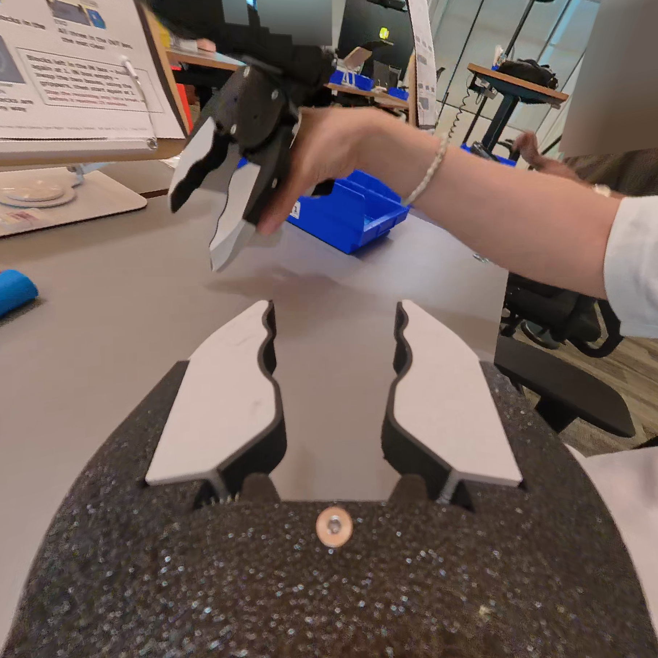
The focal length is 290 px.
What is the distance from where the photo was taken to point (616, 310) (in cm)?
28.8

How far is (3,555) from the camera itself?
0.548 ft

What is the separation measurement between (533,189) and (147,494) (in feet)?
1.158

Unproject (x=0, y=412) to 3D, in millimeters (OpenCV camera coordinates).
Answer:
(-234, 59, 216)

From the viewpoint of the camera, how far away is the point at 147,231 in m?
0.416

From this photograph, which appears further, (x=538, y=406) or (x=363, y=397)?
(x=538, y=406)

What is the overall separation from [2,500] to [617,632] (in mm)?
283

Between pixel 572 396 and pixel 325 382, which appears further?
pixel 572 396

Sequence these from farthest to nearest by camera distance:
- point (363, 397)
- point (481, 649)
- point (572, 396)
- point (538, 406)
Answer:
point (538, 406) → point (572, 396) → point (363, 397) → point (481, 649)

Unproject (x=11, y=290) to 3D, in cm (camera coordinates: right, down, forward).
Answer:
(-27.9, -3.5, 26.6)

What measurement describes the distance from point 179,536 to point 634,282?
1.239 ft

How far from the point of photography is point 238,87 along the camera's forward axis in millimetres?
225

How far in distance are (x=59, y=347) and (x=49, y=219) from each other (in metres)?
0.221

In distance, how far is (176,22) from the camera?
0.153m

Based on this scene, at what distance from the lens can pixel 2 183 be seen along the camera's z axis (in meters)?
0.403

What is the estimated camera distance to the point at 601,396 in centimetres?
43.1

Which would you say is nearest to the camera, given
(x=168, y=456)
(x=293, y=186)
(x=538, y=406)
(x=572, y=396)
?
(x=168, y=456)

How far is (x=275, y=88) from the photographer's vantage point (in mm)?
206

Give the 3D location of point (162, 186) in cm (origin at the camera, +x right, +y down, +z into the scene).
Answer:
(-29.5, -25.6, 52.6)

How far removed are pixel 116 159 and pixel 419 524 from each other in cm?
48.0

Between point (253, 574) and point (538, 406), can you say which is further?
point (538, 406)

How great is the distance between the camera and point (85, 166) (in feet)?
1.439

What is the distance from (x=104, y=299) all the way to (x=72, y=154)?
16.1 cm
